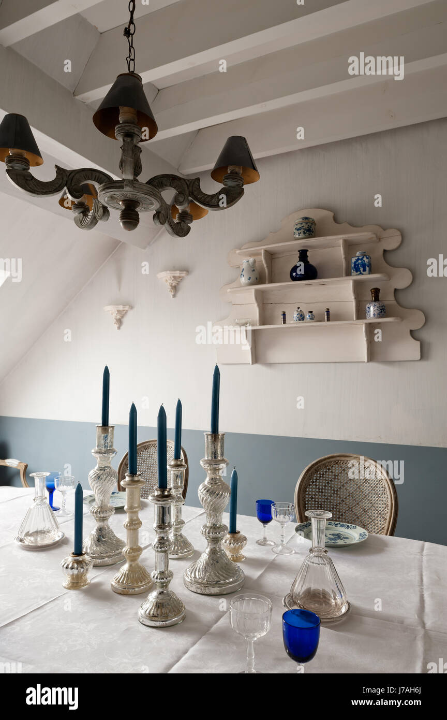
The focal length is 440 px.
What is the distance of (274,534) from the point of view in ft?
4.88

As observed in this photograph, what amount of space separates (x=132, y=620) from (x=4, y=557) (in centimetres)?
53

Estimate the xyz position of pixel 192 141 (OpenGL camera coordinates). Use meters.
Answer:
(-0.20, 1.42, -2.87)

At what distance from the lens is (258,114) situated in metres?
2.67

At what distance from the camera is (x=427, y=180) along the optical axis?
2.40m

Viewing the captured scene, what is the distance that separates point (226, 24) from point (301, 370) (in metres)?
1.75

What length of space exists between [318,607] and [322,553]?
0.38ft

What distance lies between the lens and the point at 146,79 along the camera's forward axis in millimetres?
2049

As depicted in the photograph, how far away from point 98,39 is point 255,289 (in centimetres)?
148

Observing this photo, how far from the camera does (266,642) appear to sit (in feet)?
2.83

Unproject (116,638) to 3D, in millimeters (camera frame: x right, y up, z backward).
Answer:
(-208, -543, -863)

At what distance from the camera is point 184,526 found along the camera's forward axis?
1.55 meters

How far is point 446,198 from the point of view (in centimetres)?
235

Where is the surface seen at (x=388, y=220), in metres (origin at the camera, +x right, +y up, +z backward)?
(0.93, 0.79, -2.50)

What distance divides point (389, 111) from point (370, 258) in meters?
0.76

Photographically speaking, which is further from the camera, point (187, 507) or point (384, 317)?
point (384, 317)

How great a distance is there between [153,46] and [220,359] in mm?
1723

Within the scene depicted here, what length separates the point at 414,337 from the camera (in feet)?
7.84

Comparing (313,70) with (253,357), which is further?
(253,357)

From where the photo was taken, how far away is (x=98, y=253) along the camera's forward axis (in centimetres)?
335

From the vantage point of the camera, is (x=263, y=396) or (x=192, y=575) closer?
(x=192, y=575)
